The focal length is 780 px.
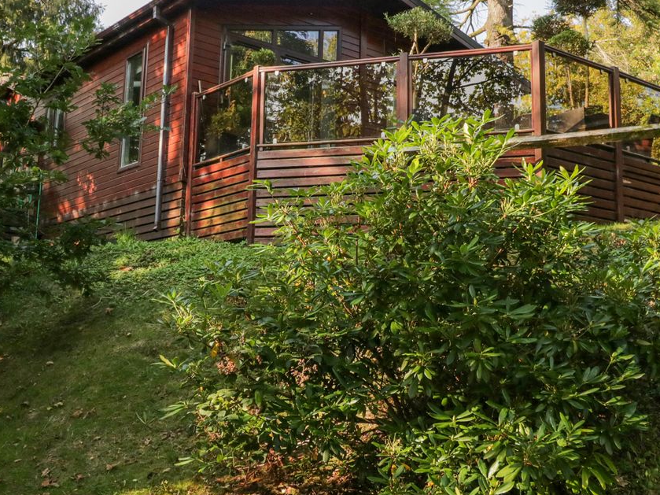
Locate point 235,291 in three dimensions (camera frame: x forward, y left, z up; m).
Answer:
(5.13, 0.62, -0.29)

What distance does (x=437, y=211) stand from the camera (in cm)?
472

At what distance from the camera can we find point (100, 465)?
6417mm

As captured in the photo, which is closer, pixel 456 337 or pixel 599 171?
pixel 456 337

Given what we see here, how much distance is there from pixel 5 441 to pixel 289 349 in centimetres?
374

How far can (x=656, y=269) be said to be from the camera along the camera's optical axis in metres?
5.49

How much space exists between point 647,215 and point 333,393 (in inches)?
366

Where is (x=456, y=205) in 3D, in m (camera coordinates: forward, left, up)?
(4.65, -0.76, 0.26)

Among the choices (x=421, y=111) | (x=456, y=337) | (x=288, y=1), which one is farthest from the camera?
(x=288, y=1)

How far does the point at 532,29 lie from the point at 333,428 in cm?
1783

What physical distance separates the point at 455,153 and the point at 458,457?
185cm

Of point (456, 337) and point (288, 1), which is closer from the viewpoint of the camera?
point (456, 337)

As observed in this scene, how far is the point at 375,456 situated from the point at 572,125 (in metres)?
7.68

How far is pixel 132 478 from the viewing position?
612 centimetres

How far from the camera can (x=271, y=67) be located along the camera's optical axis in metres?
12.0

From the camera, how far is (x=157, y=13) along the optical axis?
47.5ft

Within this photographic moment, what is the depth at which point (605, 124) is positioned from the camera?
11491mm

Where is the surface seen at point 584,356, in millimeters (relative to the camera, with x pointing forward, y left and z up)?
(4873, -1585, -677)

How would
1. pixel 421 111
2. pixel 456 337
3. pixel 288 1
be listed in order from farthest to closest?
pixel 288 1 → pixel 421 111 → pixel 456 337

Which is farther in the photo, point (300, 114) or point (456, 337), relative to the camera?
point (300, 114)

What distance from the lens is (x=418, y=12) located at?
46.6 ft

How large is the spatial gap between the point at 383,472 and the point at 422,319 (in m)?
0.89

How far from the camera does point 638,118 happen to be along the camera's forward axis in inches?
538
